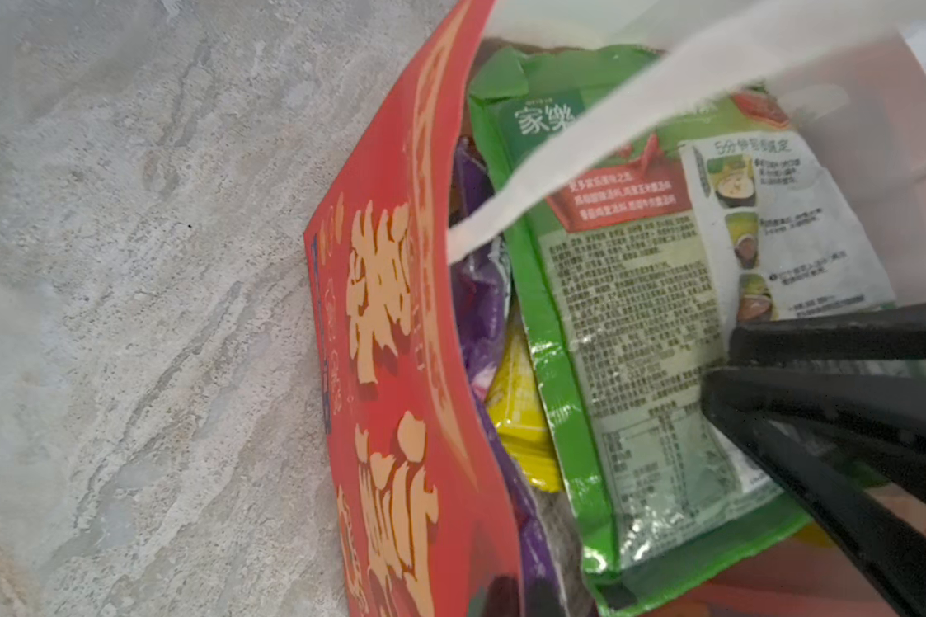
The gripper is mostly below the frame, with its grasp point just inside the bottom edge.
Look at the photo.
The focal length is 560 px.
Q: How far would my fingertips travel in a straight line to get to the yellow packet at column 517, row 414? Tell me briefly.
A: Roughly 5 cm.
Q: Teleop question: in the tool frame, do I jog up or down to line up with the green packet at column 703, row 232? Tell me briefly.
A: Move the gripper up.
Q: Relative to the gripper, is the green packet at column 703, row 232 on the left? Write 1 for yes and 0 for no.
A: 0
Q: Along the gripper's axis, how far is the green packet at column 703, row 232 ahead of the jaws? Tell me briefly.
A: Roughly 9 cm ahead of the tips.
